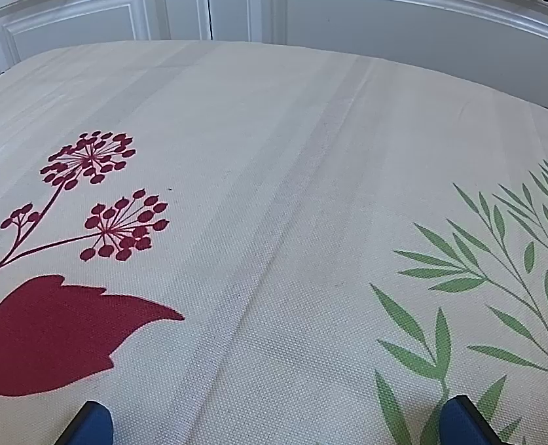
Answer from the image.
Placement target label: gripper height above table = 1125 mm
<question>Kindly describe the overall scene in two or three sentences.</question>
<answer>A pale, lightly creased cloth with printed botanical designs covers a surface that fills most of the view. Dark red plant motifs appear on the left and green leafy sprigs on the right, while white panelling is visible in the background. Two dark gripper tips enter the view at the bottom, and no loose items rest on the cloth.</answer>
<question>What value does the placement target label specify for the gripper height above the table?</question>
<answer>1125 mm</answer>
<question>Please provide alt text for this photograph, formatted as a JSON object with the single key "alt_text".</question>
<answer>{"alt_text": "A pale tablecloth printed with dark red and green plant motifs, with two dark gripper tips at the lower edge and white panelling behind."}</answer>
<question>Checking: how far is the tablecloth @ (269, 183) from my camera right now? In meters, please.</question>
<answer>approx. 0.178 m</answer>
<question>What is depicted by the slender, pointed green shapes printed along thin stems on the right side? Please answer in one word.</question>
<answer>Leaves</answer>
